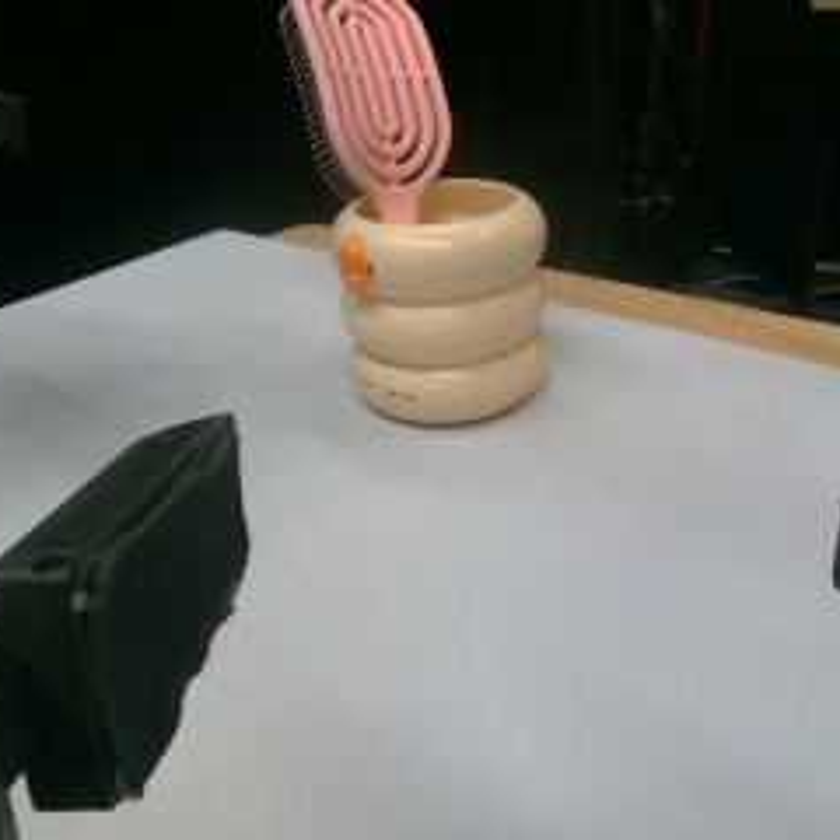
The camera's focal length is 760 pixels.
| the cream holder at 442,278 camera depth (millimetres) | 331 |
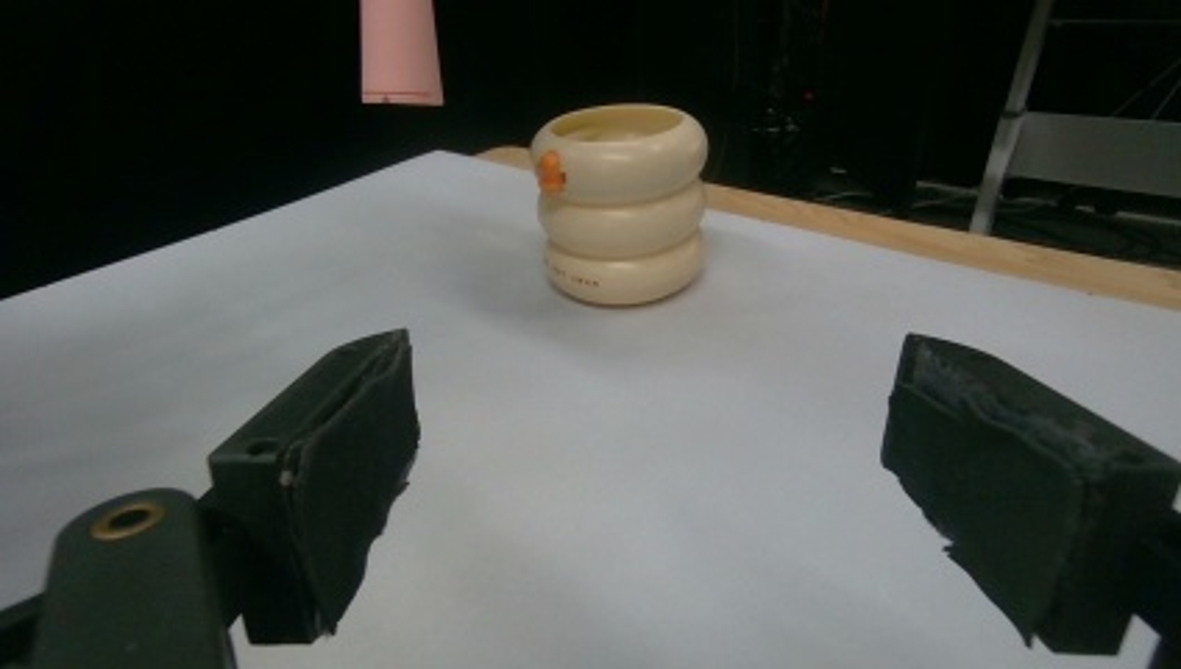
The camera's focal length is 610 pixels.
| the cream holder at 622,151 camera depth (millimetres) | 317 |
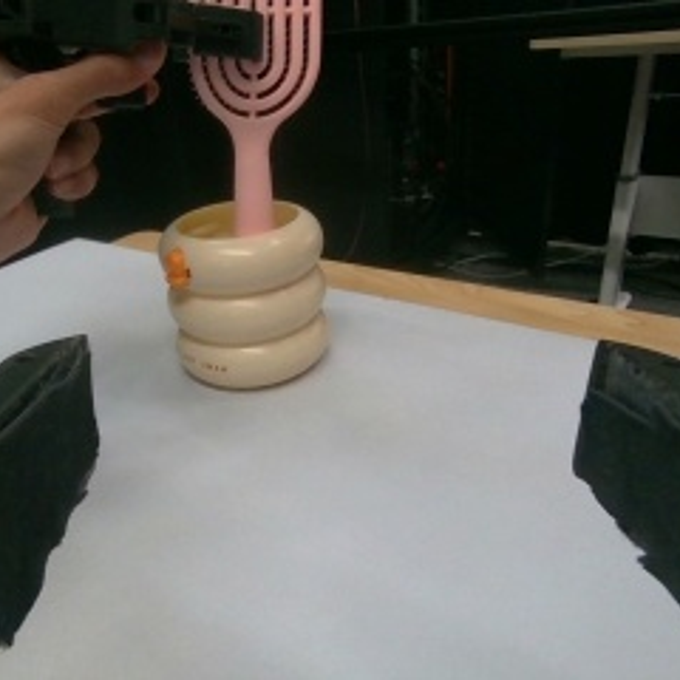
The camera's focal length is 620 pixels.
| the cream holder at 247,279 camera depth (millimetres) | 353 |
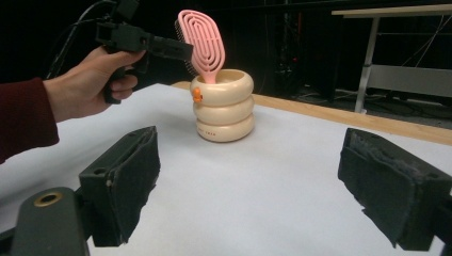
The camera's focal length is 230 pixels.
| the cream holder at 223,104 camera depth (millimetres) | 346 |
